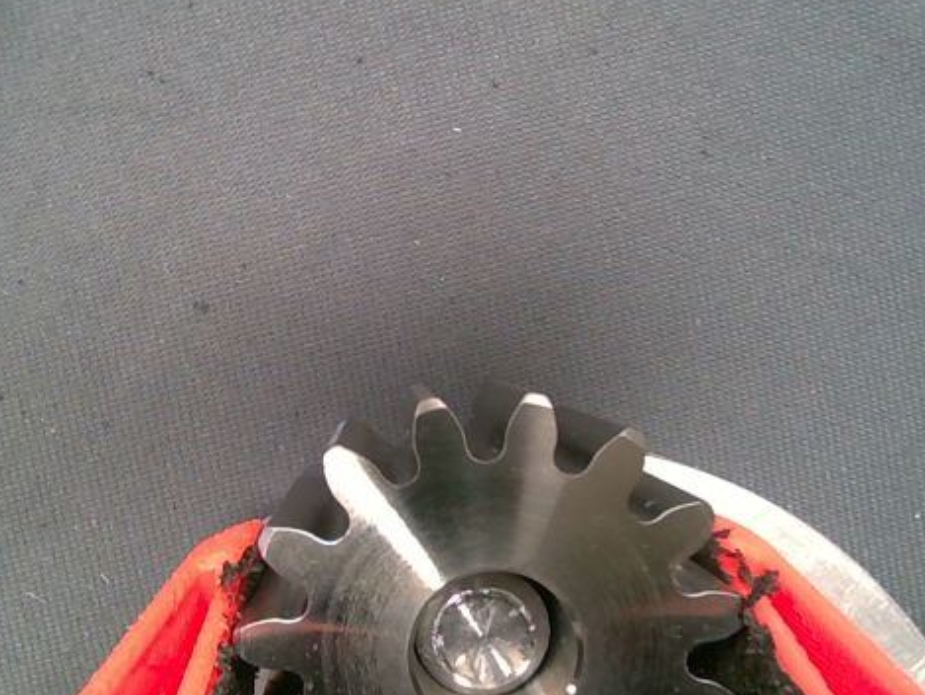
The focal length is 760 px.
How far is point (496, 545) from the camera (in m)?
0.07
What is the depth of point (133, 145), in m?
0.11
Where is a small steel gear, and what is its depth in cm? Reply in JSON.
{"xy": [484, 617], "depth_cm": 7.3}
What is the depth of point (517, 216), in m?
0.11
